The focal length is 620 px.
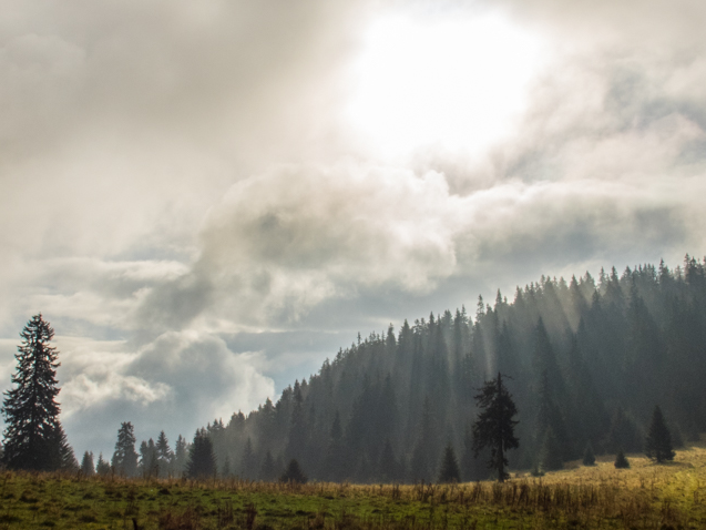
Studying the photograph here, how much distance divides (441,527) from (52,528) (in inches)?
535

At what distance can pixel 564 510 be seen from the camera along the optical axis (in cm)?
2983

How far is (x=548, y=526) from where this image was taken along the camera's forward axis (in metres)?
25.7

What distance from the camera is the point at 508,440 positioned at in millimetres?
62917

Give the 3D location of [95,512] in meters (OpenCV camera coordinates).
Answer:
(-9.23, 8.76, 22.75)

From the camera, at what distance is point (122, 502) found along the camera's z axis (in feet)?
83.6

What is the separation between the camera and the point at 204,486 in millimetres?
33183

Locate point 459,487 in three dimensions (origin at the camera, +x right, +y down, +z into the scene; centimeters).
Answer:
(727, 1513, 4431)

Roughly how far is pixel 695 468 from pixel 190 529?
195 feet

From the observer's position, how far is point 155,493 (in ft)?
94.2

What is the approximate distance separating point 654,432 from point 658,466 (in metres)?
7.93

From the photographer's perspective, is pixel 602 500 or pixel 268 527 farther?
pixel 602 500

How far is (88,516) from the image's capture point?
21934 mm

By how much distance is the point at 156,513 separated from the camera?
933 inches

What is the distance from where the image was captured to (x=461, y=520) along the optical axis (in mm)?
26287

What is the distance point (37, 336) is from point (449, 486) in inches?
1573

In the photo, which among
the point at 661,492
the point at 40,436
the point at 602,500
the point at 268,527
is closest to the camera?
the point at 268,527

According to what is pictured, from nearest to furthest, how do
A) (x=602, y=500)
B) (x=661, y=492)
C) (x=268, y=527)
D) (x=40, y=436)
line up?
(x=268, y=527) → (x=602, y=500) → (x=661, y=492) → (x=40, y=436)

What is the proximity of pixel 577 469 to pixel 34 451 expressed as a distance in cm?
6098

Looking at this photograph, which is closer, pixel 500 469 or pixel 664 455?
pixel 500 469

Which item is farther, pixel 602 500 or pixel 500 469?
pixel 500 469

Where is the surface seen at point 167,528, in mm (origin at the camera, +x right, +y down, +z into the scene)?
(-6129, 8577, 21048)

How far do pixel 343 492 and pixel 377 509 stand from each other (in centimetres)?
643
